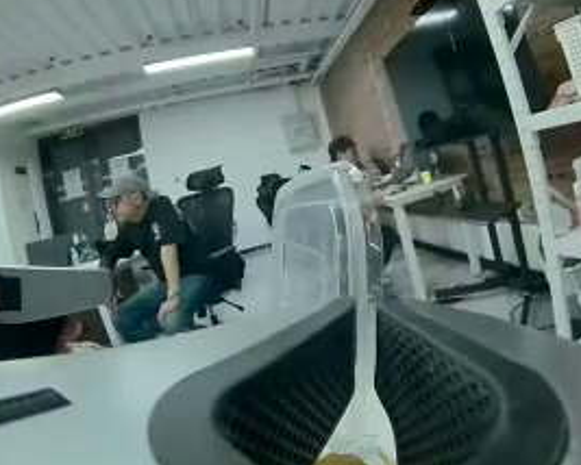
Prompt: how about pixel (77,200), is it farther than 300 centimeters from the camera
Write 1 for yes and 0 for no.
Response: 1

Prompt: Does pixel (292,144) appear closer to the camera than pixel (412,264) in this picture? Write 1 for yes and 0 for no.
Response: 0

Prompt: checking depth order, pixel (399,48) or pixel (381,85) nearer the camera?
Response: Pixel (399,48).

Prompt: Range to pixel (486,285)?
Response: Roughly 175 centimeters.

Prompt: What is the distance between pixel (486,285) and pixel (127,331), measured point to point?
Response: Roughly 210 centimeters.

